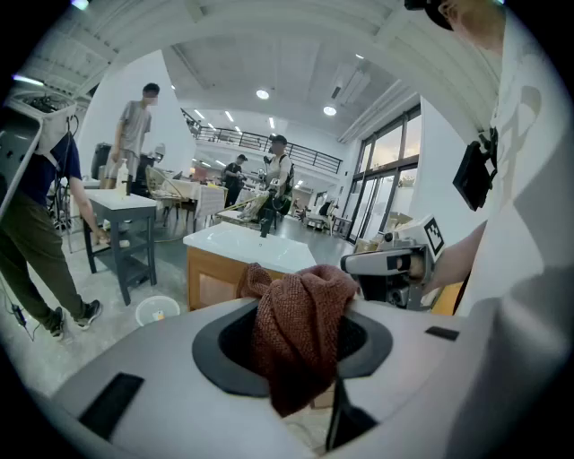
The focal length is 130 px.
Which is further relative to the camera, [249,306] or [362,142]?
[362,142]

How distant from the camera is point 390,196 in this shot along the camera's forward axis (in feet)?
9.679

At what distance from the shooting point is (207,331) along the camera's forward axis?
53 millimetres

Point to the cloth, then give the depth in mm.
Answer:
(300,332), 78 mm

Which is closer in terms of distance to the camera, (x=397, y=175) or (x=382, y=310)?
(x=382, y=310)

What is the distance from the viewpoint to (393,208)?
2855 millimetres

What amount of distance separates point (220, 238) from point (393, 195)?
12.667 feet

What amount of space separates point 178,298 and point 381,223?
4.049 meters

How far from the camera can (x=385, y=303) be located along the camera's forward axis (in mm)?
180

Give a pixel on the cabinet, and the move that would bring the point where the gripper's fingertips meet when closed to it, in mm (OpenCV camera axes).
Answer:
(215, 278), offset (-319, 153, 409)

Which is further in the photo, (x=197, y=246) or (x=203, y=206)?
(x=203, y=206)

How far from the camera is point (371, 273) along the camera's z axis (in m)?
0.161

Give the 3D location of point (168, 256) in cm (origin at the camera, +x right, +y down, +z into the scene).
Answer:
(-106.6, 23.8, 95.4)

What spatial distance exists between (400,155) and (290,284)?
4409 mm

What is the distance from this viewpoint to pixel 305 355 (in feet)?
0.236

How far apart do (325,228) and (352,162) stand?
3029mm

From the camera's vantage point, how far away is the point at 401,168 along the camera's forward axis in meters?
2.705

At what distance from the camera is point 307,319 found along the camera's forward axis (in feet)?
0.268

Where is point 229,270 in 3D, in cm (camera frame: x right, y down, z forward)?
(-24.1, 16.3, 51.0)
